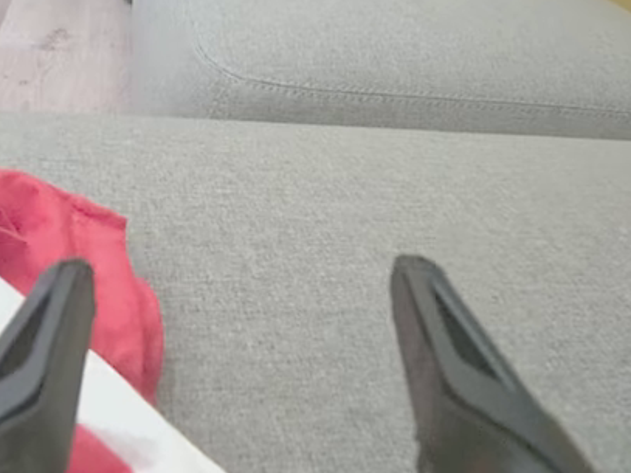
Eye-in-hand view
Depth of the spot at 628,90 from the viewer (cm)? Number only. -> 67.8
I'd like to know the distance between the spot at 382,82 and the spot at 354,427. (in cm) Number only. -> 43.0
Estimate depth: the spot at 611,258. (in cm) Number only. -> 32.1
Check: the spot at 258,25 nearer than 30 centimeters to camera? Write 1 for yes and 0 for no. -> 0
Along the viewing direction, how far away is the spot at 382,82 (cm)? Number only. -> 60.6
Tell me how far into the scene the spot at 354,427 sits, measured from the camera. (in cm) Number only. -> 21.6
